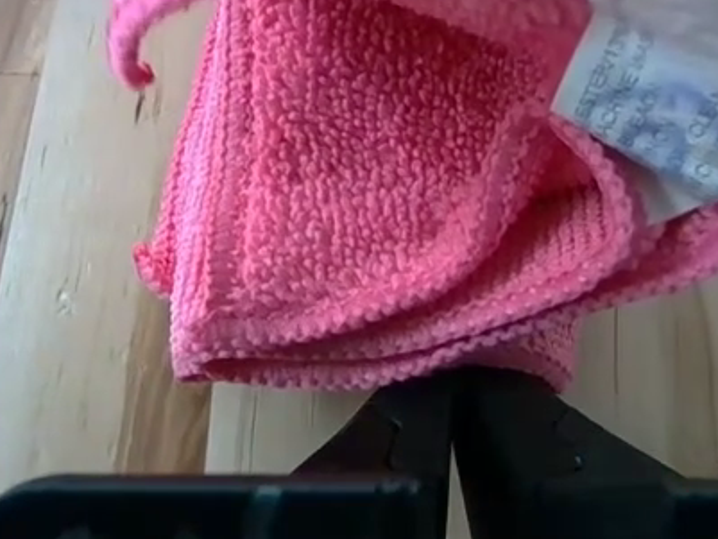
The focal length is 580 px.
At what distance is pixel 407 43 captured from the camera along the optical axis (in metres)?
0.079

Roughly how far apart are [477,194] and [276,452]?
0.062m

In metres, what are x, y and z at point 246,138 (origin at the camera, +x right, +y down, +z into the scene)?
(-0.016, -0.019, 0.086)

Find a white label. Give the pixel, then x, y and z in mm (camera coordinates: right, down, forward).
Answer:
(692, 79), at (37, -21, 61)

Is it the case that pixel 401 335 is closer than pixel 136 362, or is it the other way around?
pixel 401 335

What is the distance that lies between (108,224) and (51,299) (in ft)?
0.059

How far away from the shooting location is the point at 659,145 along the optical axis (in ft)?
0.211

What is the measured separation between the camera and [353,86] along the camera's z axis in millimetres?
82

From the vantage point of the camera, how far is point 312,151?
8.4 centimetres

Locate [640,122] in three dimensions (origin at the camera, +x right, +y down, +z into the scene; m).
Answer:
(0.032, -0.017, 0.064)

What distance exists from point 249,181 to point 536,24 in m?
0.044

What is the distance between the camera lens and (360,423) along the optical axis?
0.070 meters

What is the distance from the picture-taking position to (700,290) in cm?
11.3

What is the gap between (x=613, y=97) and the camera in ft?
0.208

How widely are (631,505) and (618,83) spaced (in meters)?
0.046

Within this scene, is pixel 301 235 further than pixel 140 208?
No

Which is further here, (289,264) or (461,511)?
(461,511)

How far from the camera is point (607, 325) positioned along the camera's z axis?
4.41 inches
